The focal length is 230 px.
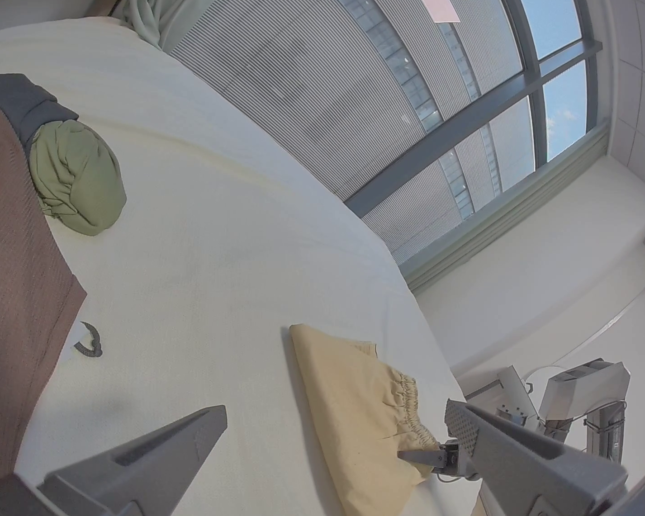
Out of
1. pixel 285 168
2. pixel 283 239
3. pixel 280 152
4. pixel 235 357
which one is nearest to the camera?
pixel 235 357

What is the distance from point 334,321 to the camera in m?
0.400

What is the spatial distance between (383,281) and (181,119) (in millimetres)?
816

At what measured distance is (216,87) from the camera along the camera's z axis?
2.985 feet

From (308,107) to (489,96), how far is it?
1.144 m

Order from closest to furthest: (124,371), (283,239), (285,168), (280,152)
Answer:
(124,371)
(283,239)
(285,168)
(280,152)

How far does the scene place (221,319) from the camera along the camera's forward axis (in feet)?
0.743

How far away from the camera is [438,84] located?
3.647ft

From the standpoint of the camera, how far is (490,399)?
169.1cm

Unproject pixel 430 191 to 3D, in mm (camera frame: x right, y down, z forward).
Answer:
(743, -480, 1532)

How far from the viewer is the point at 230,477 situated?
12.5 centimetres

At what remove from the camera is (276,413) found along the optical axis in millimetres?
198

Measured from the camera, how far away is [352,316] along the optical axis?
0.466 meters

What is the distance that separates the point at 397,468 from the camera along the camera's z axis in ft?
0.706

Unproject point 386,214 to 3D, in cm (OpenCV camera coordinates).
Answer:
(43.3, -30.4, 158.6)

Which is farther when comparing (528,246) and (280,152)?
(528,246)

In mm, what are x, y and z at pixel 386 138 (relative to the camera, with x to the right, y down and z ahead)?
(370, -717, 1311)

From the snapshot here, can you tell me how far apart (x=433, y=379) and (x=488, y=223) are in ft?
5.120

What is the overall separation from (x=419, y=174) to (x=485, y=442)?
1.591 metres

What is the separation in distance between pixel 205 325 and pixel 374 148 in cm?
141.4

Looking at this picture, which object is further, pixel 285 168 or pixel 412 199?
pixel 412 199

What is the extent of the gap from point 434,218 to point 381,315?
1393 mm

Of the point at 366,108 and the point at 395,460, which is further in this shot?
the point at 366,108
